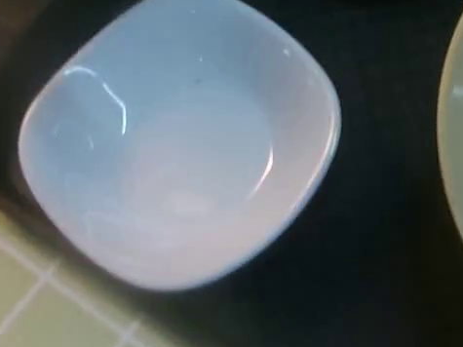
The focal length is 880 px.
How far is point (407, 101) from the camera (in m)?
0.38
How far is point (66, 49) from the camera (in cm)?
40.6
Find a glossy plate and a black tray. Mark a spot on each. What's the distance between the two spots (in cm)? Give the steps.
Glossy plate: pixel (183, 122), depth ≈ 38.7 cm
Black tray: pixel (334, 322), depth ≈ 35.3 cm
Difference across the image ≈ 10.5 cm
Depth difference = 38.7 − 35.3 = 3.4 cm
Straight-line distance = √(difference across the image² + depth difference²) = √(10.5² + 3.4²) = 11.0 cm
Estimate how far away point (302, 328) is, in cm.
35.3
